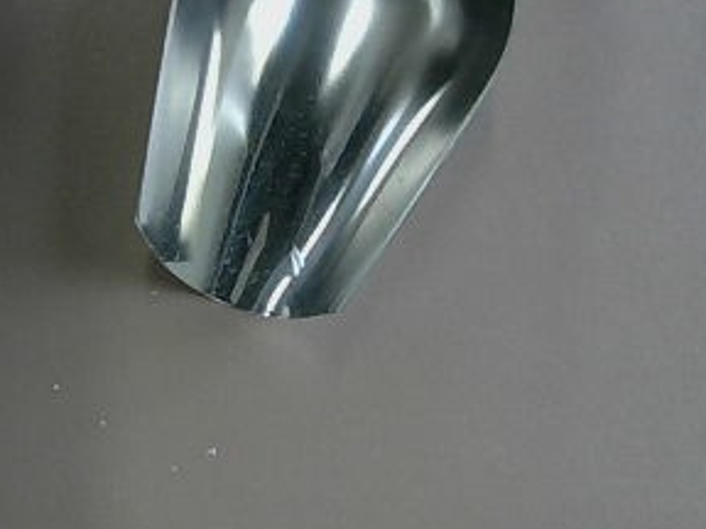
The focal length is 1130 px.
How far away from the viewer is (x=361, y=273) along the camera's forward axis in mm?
354

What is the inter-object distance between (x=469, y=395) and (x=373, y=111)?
96 millimetres

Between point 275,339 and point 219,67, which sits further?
point 275,339

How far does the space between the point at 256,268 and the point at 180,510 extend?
8.2 cm

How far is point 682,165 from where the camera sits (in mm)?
373

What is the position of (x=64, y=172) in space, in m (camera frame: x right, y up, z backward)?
(-0.091, 0.029, -0.358)

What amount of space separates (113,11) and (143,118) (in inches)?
1.40

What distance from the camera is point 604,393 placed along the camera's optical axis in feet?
1.209

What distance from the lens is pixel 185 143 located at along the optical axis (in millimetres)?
337

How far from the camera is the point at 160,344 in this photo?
35.8 centimetres

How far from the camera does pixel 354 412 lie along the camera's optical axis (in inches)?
14.25

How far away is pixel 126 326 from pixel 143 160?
5.3 centimetres

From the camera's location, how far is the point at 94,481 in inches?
13.99

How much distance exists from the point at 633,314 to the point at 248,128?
138mm

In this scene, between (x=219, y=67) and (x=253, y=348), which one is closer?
(x=219, y=67)

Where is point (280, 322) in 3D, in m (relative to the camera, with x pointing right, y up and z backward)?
(-0.023, -0.018, -0.361)

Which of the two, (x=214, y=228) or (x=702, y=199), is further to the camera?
(x=702, y=199)

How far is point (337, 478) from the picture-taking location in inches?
14.21

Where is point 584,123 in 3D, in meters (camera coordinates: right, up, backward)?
(0.074, 0.045, -0.371)

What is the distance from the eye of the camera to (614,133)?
371 millimetres

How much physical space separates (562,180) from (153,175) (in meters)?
0.131
